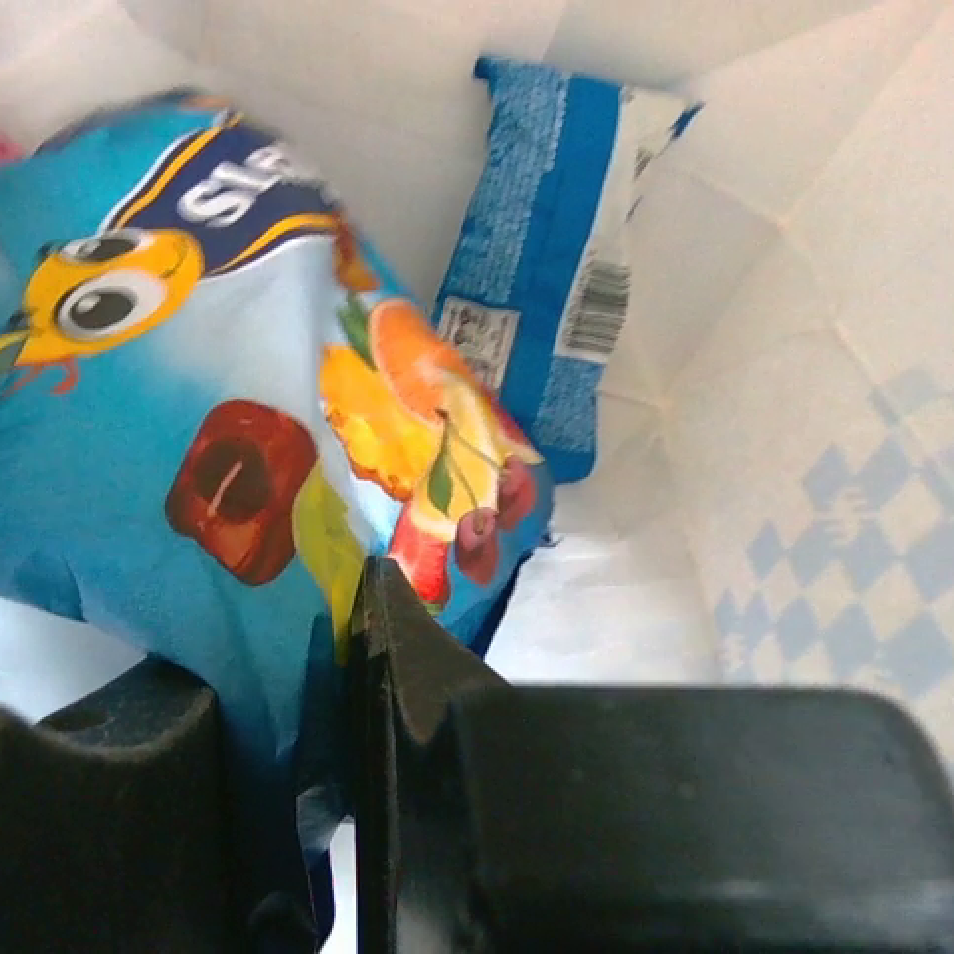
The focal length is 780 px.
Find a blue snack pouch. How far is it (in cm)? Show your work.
Position in the image: (533, 297)
Edge pixels: (457, 243), (629, 293)
Size in pixels = sqrt((629 - 457)^2 + (293 - 243)^2) = 179 px
Actual size ≈ 5.1 cm
Depth = focal length * actual size / size in pixels = 780 * 5.1 / 179 = 22.2 cm
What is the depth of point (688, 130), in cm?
18.3
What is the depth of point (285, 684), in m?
0.10
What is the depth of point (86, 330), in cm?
13.4
